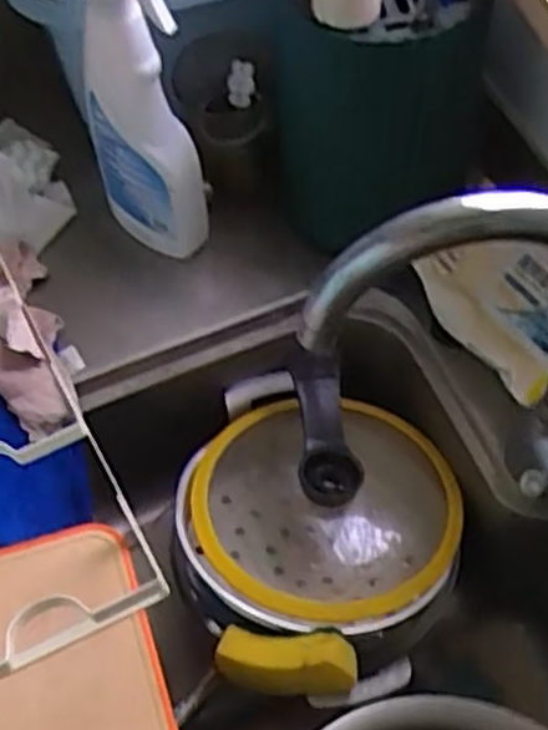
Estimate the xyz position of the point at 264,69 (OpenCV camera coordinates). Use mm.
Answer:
(-8, -242, 798)

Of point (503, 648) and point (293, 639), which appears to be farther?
point (503, 648)

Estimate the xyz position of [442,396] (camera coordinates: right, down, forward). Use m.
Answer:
(0.147, 0.031, 0.773)

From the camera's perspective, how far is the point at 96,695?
0.59 meters

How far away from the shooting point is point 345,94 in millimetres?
756

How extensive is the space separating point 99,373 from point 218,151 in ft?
0.71

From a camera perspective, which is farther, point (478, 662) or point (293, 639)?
point (478, 662)

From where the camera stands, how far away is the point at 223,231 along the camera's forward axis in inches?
32.26

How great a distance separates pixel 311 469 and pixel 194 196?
24.6 cm

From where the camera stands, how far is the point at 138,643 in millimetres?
609

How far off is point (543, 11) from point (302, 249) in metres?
0.27

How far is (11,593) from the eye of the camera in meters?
0.65

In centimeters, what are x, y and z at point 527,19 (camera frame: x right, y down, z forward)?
(16.5, -21.9, 62.3)

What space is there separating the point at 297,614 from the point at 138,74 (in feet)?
1.37

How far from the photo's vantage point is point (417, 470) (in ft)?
2.63

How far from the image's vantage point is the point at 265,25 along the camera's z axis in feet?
2.35

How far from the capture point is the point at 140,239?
818 mm

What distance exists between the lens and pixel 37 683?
0.60 meters

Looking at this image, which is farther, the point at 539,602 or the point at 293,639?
the point at 539,602

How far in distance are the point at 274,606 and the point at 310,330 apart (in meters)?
0.25

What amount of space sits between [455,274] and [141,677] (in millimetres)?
408
